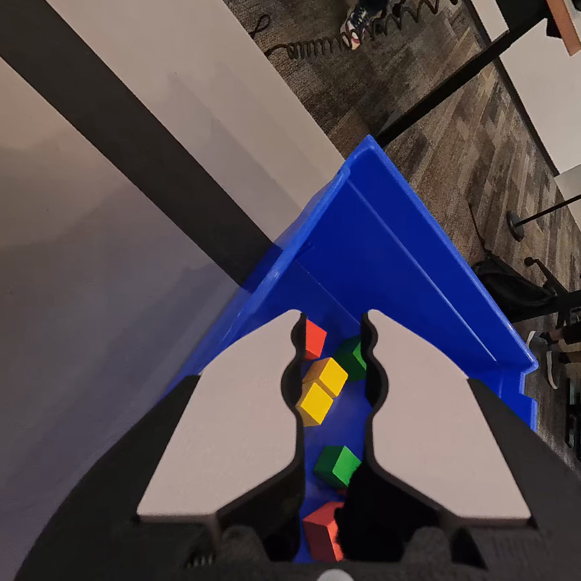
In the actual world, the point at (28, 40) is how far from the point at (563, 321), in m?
3.048 m
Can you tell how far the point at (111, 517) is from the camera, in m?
0.061 m
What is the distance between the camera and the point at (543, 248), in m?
3.057 m
